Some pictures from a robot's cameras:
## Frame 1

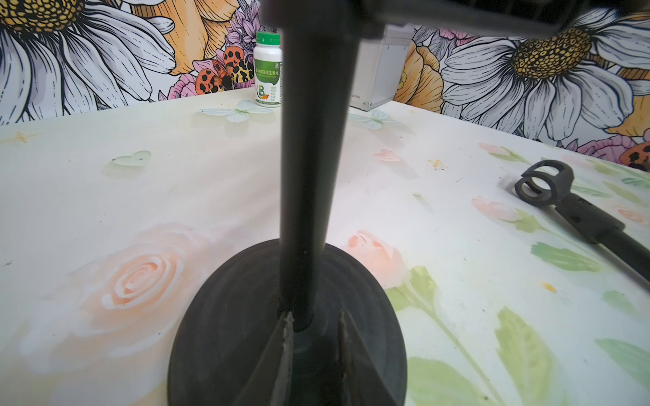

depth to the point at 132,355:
0.111m
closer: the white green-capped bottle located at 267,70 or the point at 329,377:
The point at 329,377
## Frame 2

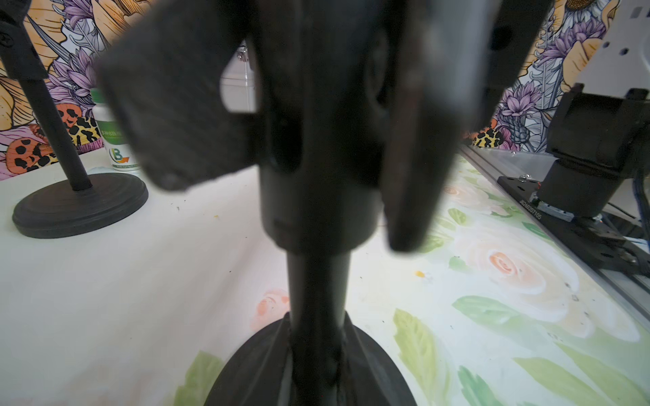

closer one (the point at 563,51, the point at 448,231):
The point at 448,231
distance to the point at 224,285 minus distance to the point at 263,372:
0.131m
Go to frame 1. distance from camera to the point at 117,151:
0.255m
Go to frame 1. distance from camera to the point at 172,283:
0.142m
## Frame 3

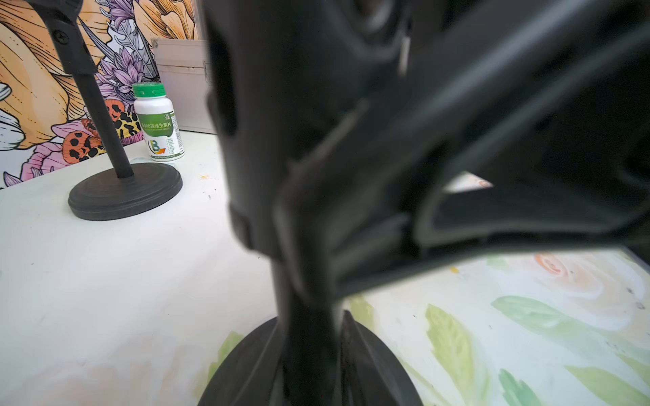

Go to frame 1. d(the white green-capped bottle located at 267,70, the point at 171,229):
0.313m
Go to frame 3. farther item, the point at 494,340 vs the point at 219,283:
The point at 219,283
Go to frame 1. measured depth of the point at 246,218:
0.194m
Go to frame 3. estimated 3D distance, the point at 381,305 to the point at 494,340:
0.075m
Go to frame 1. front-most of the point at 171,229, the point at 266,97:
The point at 171,229
